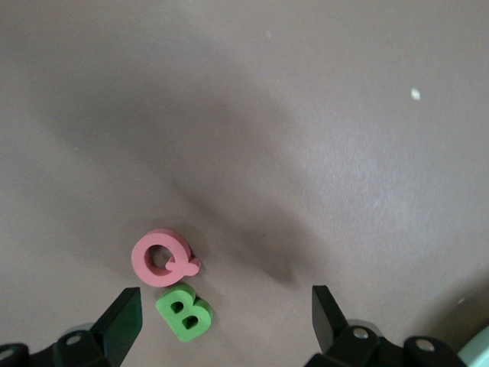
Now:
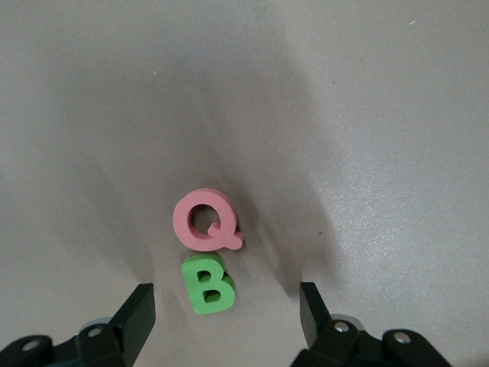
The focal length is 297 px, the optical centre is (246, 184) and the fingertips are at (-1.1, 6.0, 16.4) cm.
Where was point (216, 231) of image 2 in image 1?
[173, 264]
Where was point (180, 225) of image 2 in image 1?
[141, 269]
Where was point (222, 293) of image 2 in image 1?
[198, 316]
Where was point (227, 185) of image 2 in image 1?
[172, 222]
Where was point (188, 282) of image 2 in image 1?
[166, 316]
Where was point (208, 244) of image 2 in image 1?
[170, 278]
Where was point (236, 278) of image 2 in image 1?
[208, 298]
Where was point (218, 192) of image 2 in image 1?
[163, 230]
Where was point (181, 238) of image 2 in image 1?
[146, 281]
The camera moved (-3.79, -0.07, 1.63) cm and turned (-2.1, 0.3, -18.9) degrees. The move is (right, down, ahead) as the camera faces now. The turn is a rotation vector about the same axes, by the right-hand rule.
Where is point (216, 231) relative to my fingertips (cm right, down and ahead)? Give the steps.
Match in image 1: (173, 264)
Lens distortion: small
Corrected for the turn = (173, 264) rotated by (2.1, -0.3, 18.9) degrees = (152, 225)
Shift in x = 152 - 216 = -64 px
Pixels from centre = 152 - 246 = -94 px
Depth = (focal length × move right - pixels from centre × move ahead) / shift = (297 × (-3.79) - (-94) × 1.63) / (-64) = (-1125.63 - (-153.22)) / (-64) = -972.41 / (-64) = 15.2 cm
Right of the camera = (x - centre x) × depth / focal length = (216 - 246) × 15.2 / 297 = -1.5 cm
Down from the camera = (y - centre y) × depth / focal length = (231 - 184) × 15.2 / 297 = 2.4 cm
Offset = (right, down, depth) - fingertips = (-1.5, 2.4, 15.2) - (-1.1, 6.0, 16.4) = (-0.4, -3.6, -1.2) cm
Would the fingertips close on that exact spot? no
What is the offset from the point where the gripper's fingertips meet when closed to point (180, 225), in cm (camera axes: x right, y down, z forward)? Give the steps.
Match in image 1: (141, 269)
Lens distortion: small
Corrected for the turn = (141, 269) rotated by (2.1, -0.3, 18.9) degrees = (120, 219)
Shift in x = 120 - 180 = -60 px
Pixels from centre = 120 - 246 = -126 px
Depth = (focal length × move right - pixels from centre × move ahead) / shift = (297 × (-3.79) - (-126) × 1.63) / (-60) = (-1125.63 - (-205.38)) / (-60) = -920.25 / (-60) = 15.3 cm
Right of the camera = (x - centre x) × depth / focal length = (180 - 246) × 15.3 / 297 = -3.4 cm
Down from the camera = (y - centre y) × depth / focal length = (225 - 184) × 15.3 / 297 = 2.1 cm
Offset = (right, down, depth) - fingertips = (-3.4, 2.1, 15.3) - (-1.1, 6.0, 16.4) = (-2.3, -3.9, -1.1) cm
Would the fingertips close on that exact spot? no
